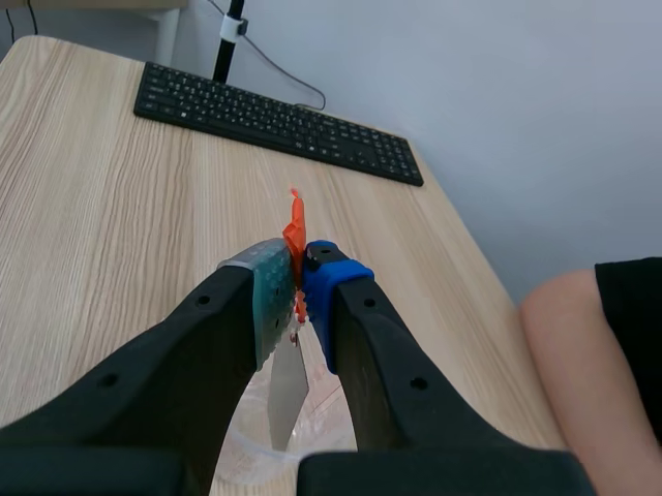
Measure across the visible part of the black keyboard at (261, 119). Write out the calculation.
Actual span ≈ 40.8 cm
Edges: (139, 88), (413, 159)
Apparent span = √((413 − 139)² + (159 − 88)²) = 283 px
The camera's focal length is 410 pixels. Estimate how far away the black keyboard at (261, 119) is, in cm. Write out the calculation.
Depth = focal length × actual span ÷ apparent span = 410 × 40.8 ÷ 283 = 59.1 cm
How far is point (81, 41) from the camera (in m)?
0.826
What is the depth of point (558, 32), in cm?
58.0
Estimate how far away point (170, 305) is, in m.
0.320
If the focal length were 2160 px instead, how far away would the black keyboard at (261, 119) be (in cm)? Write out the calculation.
Depth = focal length × actual span ÷ apparent span = 2160 × 40.8 ÷ 283 = 311.4 cm
